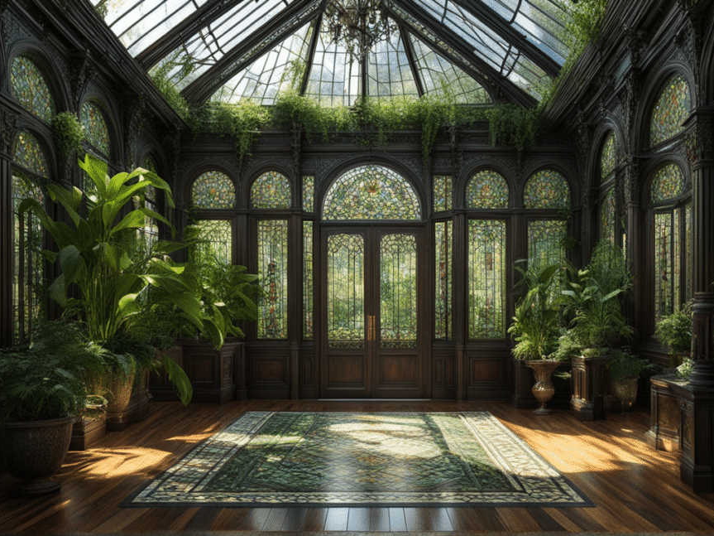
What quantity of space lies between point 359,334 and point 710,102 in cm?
546

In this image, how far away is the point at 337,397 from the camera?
923cm

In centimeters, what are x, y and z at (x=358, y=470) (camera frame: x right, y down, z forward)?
(1, 157, 490)

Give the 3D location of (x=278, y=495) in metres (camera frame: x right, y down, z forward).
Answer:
(-0.53, 1.54, 4.24)

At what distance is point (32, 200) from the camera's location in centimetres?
493

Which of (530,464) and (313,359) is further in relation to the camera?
(313,359)

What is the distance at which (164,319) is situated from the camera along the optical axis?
21.9ft

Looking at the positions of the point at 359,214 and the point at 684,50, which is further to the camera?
the point at 359,214

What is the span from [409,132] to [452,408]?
3.97m

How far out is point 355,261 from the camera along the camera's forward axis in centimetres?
939

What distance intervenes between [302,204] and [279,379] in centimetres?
257

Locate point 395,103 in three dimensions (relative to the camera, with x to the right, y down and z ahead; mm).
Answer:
(554, -2393, 9226)

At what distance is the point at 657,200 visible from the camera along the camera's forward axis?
22.2 ft

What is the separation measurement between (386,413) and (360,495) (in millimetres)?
3555

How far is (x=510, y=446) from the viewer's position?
5807 mm

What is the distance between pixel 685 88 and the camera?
603 centimetres

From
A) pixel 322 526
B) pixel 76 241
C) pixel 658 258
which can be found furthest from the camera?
pixel 658 258

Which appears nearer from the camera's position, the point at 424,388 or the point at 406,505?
the point at 406,505

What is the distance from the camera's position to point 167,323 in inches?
258

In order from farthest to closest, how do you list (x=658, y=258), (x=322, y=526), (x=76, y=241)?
1. (x=658, y=258)
2. (x=76, y=241)
3. (x=322, y=526)

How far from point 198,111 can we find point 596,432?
6.79 metres

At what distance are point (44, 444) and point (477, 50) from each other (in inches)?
290

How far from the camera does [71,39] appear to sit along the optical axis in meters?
5.96
